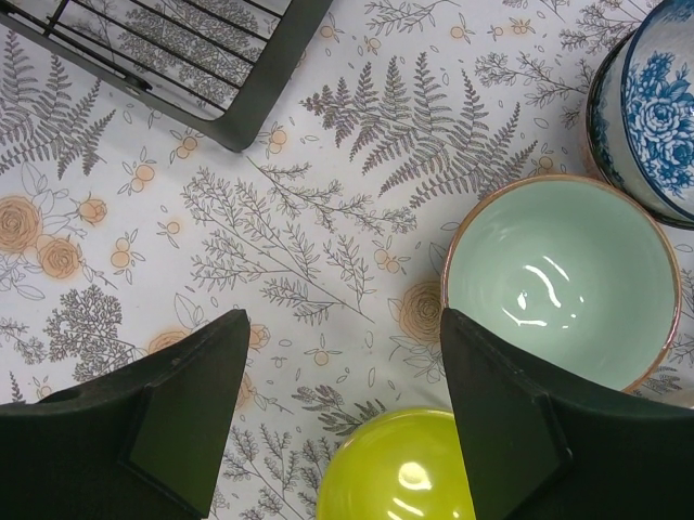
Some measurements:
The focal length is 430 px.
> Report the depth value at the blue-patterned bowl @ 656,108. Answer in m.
roughly 0.248 meters
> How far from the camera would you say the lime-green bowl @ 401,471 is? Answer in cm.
roughly 25.0 centimeters
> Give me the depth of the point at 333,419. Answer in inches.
roughly 10.8 inches
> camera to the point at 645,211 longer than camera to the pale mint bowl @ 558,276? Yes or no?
no
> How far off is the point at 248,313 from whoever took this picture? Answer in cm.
roughly 27.9 centimeters
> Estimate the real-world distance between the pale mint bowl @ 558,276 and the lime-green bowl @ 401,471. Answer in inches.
roughly 5.8 inches
